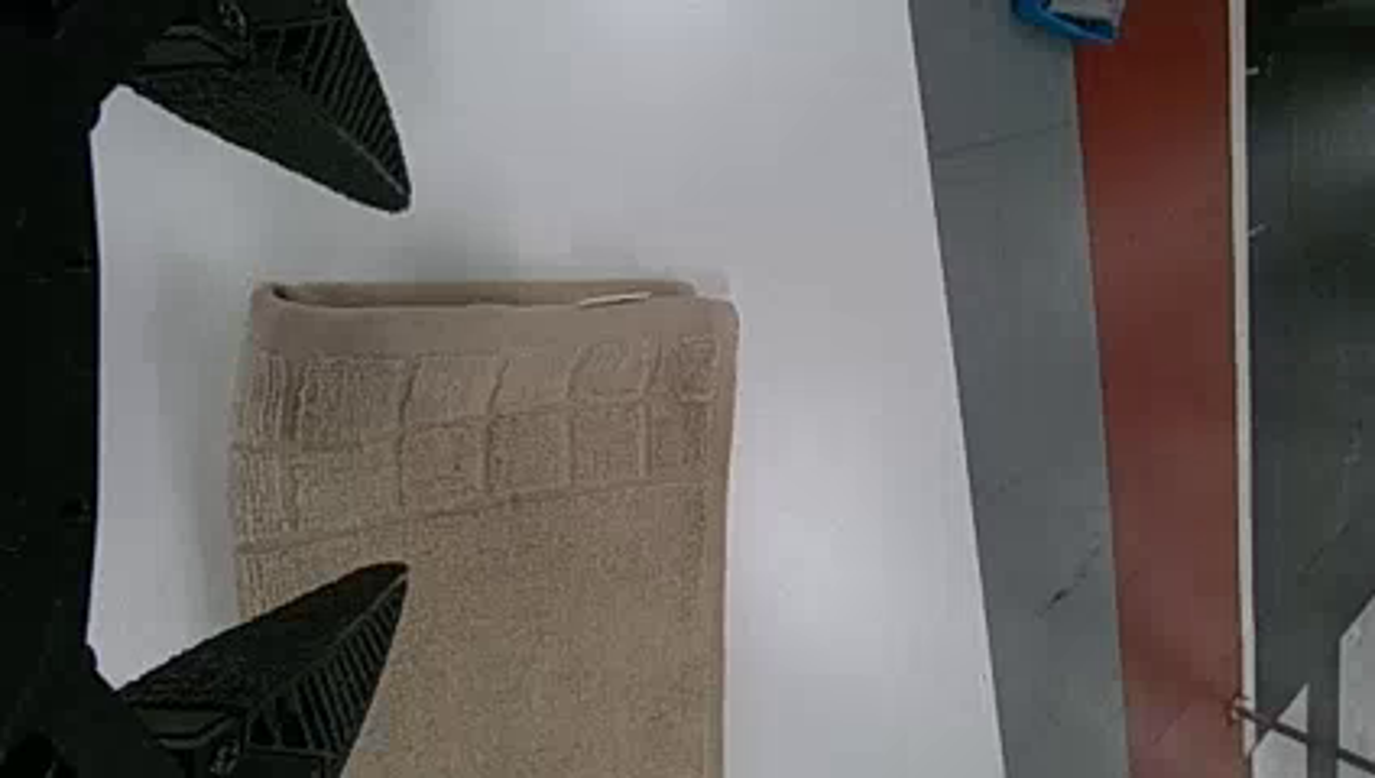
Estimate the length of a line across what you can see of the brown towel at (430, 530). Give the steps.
Physical size ≈ 16.6 cm
Endpoints: (238, 530), (721, 530)
Size in the image = 721 - 238 = 483 px
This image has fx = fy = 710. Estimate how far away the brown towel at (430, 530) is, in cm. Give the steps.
Distance from the camera = focal length · physical size / size in the image = 710 · 16.6 / 483 = 24.4 cm
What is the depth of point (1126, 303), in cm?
198.8
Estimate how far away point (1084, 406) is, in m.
1.921
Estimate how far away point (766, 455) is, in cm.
31.2
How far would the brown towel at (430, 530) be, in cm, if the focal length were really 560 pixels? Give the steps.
Distance from the camera = focal length · physical size / size in the image = 560 · 16.6 / 483 = 19.2 cm
